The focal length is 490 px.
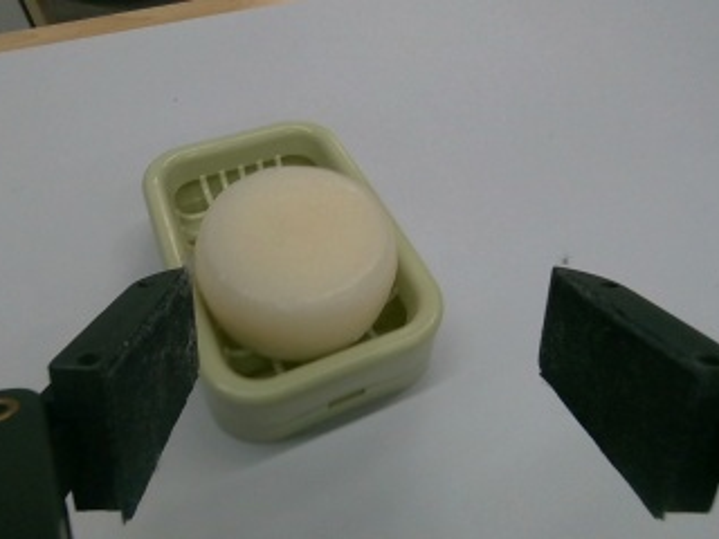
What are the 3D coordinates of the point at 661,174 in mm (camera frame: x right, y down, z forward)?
(157, -50, 268)

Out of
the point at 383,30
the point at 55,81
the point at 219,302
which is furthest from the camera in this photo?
the point at 383,30

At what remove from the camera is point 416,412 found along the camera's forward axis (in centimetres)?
17.6

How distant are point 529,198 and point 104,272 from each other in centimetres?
20.2

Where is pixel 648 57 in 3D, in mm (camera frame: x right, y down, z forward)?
(191, -142, 341)

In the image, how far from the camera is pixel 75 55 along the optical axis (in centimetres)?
29.7

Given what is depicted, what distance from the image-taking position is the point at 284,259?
0.151 meters

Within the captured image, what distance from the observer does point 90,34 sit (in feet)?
1.055

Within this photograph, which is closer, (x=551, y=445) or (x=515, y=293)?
(x=551, y=445)

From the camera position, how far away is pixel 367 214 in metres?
0.165

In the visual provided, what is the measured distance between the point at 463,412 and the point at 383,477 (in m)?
0.038

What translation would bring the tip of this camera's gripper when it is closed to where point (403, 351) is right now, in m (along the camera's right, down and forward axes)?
(0.014, 0.019, 0.044)

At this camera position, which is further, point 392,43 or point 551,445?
point 392,43

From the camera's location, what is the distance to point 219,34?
32.4cm

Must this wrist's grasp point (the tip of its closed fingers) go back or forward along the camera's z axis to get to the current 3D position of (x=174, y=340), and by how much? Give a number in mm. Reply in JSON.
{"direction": "back", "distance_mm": 32}

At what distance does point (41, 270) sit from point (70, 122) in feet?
0.343

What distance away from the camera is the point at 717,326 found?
0.692 ft

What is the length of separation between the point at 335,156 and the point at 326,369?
0.100m

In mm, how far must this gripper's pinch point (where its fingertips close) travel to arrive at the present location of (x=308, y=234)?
49

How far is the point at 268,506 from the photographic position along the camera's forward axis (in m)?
0.153

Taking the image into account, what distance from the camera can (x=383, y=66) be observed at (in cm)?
31.3

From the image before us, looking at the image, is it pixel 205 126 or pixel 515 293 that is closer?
pixel 515 293

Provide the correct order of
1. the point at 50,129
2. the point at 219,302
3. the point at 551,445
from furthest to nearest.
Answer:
the point at 50,129
the point at 551,445
the point at 219,302

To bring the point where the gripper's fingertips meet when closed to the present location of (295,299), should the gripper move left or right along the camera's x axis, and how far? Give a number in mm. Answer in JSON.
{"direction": "left", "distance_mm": 19}

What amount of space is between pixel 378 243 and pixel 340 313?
0.027 metres

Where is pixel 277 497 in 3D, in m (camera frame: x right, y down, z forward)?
(-0.027, 0.073, 0.155)

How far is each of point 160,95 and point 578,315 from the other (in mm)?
269
